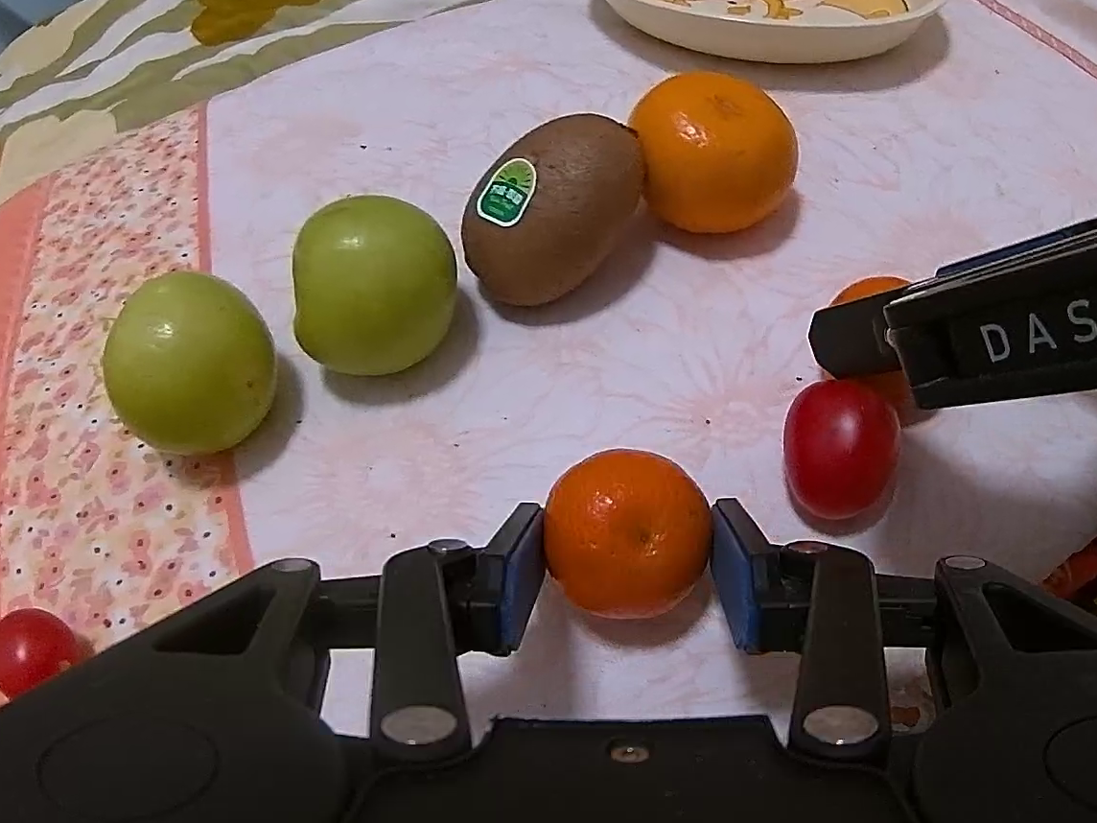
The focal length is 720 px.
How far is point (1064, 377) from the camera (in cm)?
9.1
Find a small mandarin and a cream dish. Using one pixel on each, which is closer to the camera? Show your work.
Small mandarin: at (628, 531), depth ≈ 13.4 cm
Cream dish: at (767, 23), depth ≈ 27.3 cm
Comparison: 13.4 < 27.3
Closer to the camera: small mandarin
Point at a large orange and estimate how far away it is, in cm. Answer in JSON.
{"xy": [714, 152], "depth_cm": 21.4}
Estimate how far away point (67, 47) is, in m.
0.80
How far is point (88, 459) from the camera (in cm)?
19.4
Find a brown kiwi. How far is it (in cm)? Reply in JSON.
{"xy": [556, 210], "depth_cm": 20.1}
